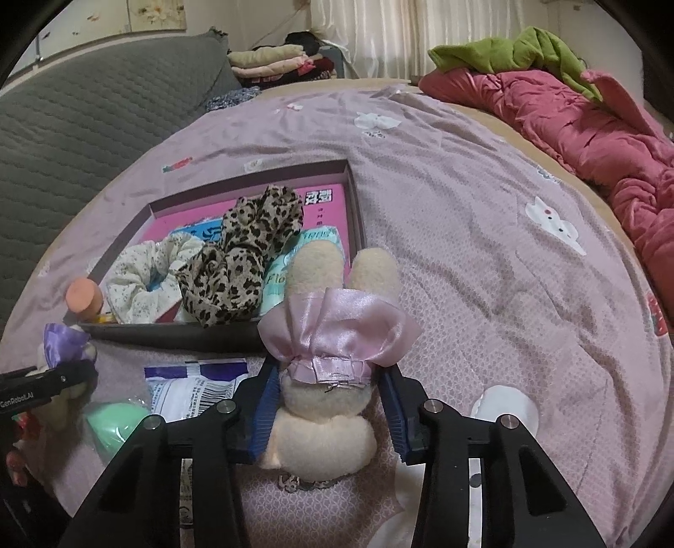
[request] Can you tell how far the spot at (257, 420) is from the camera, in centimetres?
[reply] 7.2 cm
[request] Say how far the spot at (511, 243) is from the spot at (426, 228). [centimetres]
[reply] 8.6 cm
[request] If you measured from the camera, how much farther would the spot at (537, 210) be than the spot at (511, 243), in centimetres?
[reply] 3.1 cm
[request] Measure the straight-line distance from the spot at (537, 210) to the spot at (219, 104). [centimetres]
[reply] 138.6 cm
